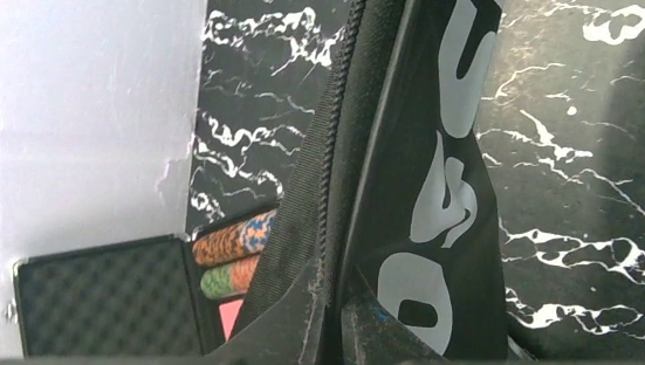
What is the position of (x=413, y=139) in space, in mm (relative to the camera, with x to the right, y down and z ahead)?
(25, -12, 140)

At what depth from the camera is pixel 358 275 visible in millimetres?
119

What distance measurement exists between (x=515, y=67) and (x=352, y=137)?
12.87 inches

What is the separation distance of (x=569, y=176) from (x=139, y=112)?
533 mm

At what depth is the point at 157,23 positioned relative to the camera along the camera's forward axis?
0.67m

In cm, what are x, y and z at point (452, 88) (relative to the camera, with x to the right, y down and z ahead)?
(3.9, -2.8, 15.4)

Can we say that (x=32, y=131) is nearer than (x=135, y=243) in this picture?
Yes

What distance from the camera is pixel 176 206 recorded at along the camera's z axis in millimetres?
748

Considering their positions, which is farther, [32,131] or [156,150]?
[156,150]

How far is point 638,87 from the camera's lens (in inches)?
13.25

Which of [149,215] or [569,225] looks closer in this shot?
[569,225]

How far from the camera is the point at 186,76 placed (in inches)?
28.08

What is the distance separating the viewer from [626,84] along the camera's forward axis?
0.34 meters

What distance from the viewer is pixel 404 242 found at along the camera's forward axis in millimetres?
148

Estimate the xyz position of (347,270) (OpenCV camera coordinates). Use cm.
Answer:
(0.6, 2.0, 11.3)

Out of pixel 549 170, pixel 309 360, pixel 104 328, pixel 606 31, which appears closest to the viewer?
pixel 309 360

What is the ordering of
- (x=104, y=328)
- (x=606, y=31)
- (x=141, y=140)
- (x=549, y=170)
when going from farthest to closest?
(x=141, y=140) → (x=104, y=328) → (x=549, y=170) → (x=606, y=31)

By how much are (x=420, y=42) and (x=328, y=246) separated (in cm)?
5.6

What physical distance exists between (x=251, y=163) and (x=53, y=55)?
0.25 meters

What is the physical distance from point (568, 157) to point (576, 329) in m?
0.13

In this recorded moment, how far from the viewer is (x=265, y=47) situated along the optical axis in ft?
2.02

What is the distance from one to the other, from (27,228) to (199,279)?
0.700 feet

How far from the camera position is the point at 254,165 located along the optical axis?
0.64 m
